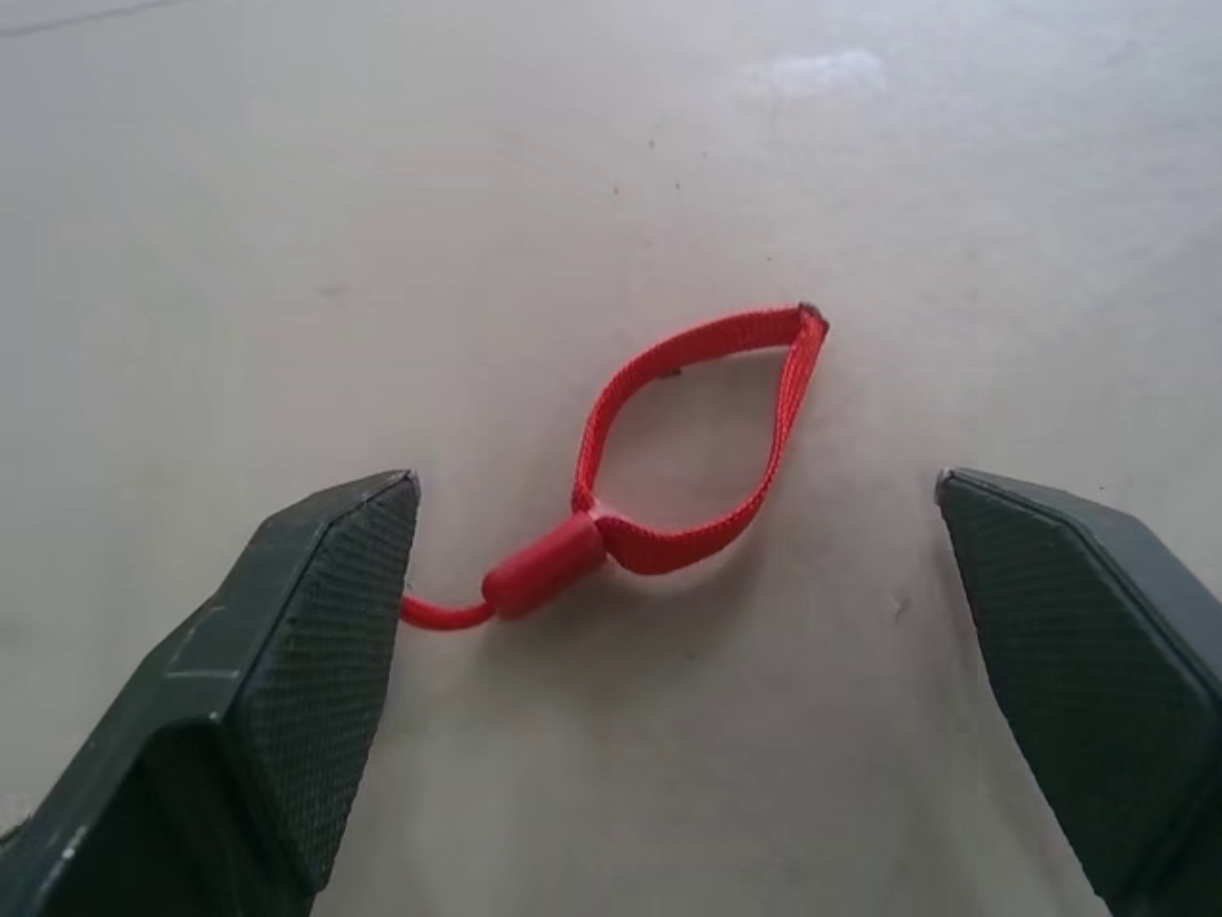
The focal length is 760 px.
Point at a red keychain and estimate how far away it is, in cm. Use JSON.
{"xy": [575, 549], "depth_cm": 9.8}
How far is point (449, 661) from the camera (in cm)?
10.1
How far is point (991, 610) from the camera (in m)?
0.084
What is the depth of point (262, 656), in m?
0.061
